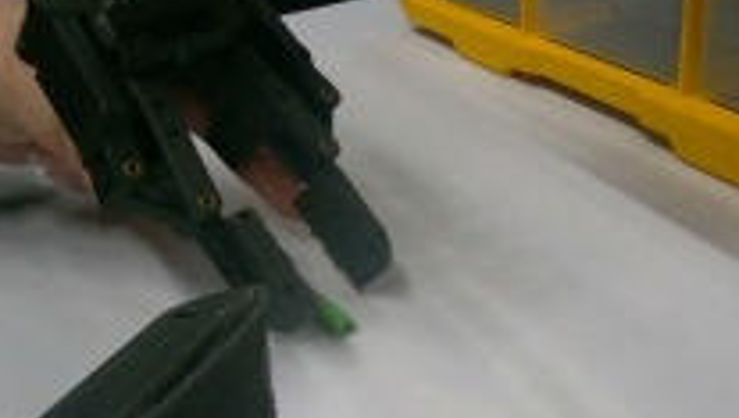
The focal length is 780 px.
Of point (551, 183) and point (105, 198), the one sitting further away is point (551, 183).
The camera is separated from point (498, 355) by 10 in.
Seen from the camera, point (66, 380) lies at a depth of 11 in.
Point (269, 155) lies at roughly 12 in from the camera.
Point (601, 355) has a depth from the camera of 9 in.
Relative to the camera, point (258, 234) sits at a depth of 10 in.
